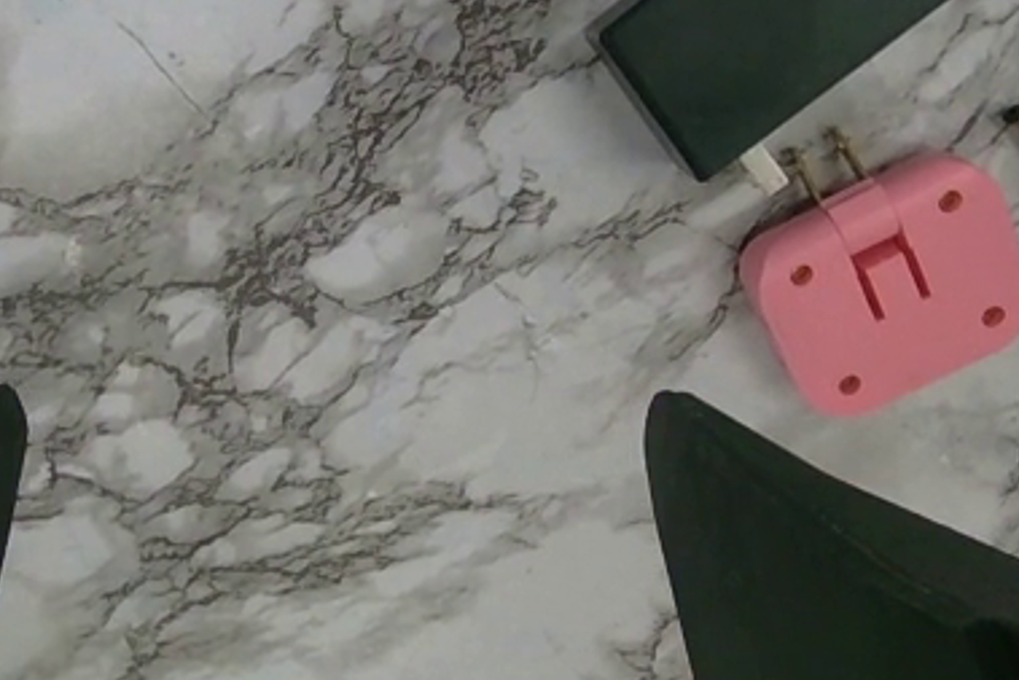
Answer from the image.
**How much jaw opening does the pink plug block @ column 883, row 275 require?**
66 mm.

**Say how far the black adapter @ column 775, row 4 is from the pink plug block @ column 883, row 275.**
79 mm.

